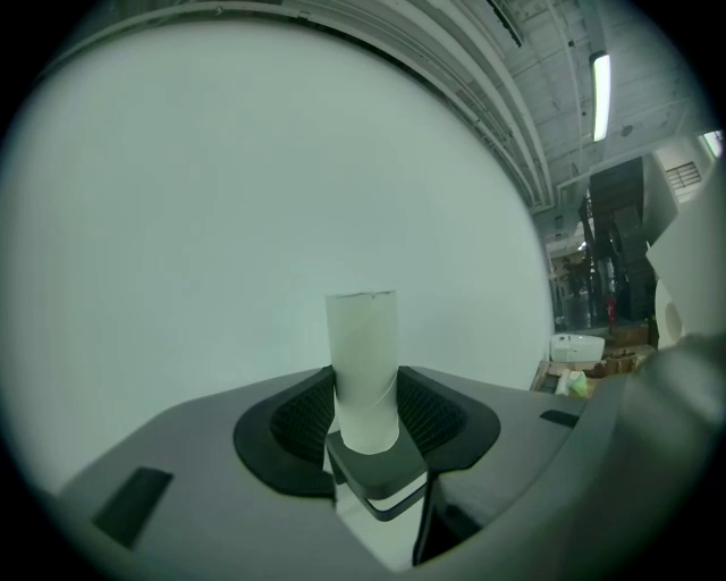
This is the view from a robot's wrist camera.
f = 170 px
Input: nearer the camera? the old cardboard tube near x=363, y=352 or the spot at pixel x=302, y=187
Output: The old cardboard tube near x=363, y=352
Input: nearer the camera? the spot at pixel x=475, y=322 or the spot at pixel x=410, y=317
Output: The spot at pixel x=410, y=317
Input: nearer the camera? the spot at pixel x=300, y=242 or the spot at pixel x=419, y=352
Output: The spot at pixel x=300, y=242
Input: nearer the camera? the spot at pixel x=368, y=435 or the spot at pixel x=364, y=272
Output: The spot at pixel x=368, y=435
Input: What is the Euclidean distance between the spot at pixel x=302, y=187 and the spot at pixel x=475, y=322?
Output: Around 0.430 m
Input: What's the distance between the spot at pixel x=364, y=272 and the old cardboard tube near x=363, y=352?
Output: Around 0.142 m
